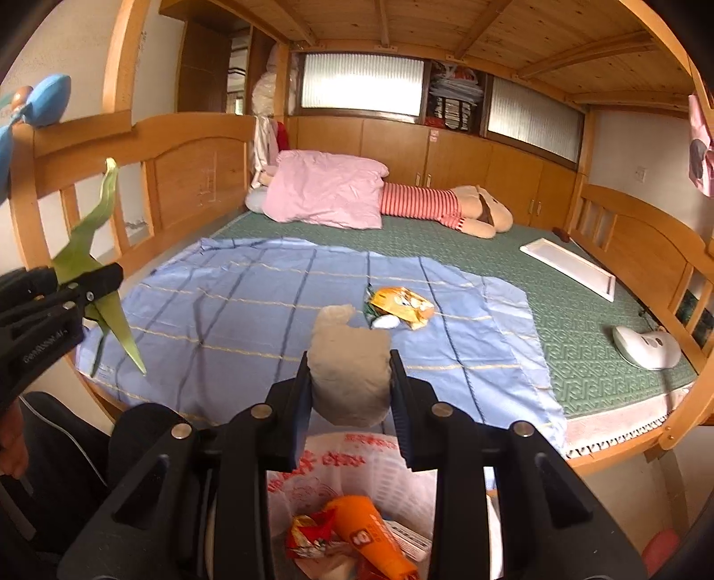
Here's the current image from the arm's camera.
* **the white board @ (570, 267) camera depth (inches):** 38.7
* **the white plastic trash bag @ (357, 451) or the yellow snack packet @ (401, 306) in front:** white plastic trash bag
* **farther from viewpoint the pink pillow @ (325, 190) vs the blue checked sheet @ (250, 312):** pink pillow
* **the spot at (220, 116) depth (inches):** 31.8
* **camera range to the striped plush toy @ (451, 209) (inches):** 47.6
